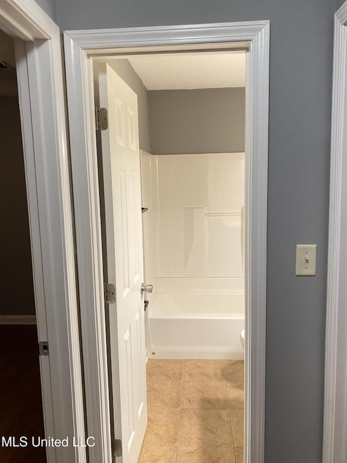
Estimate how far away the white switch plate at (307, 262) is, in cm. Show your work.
Opposite edges: (306, 244), (305, 276)
Physical size ≈ 12.6 cm
Size in the image = √((306 − 305)² + (276 − 244)²) = 32 px
Focal length ≈ 360 px
Distance = focal length × physical size / size in the image = 360 × 12.6 / 32 = 141.8 cm
